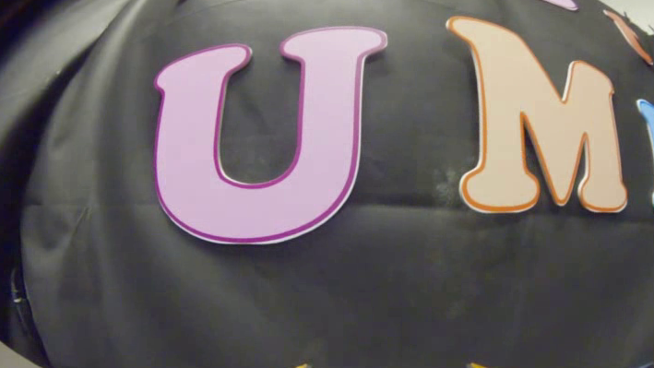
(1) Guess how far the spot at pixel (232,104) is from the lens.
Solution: 32.7 centimetres
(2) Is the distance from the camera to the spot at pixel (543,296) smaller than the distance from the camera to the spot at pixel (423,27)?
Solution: yes
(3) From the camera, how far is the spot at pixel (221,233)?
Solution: 30.7 centimetres
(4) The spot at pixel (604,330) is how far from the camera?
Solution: 26.9 centimetres
